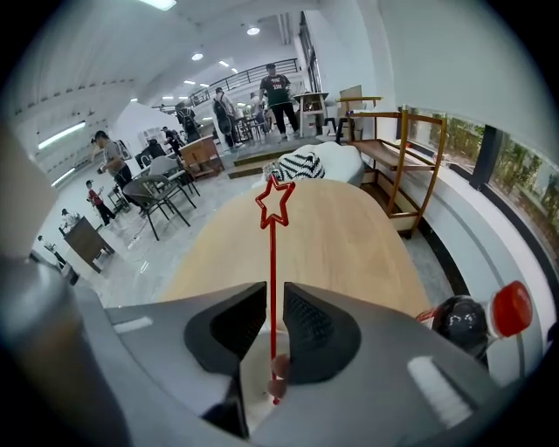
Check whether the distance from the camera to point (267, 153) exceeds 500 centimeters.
no

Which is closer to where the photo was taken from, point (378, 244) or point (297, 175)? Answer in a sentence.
Point (378, 244) is closer to the camera.

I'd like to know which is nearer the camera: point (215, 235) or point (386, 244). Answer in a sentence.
Point (386, 244) is in front.

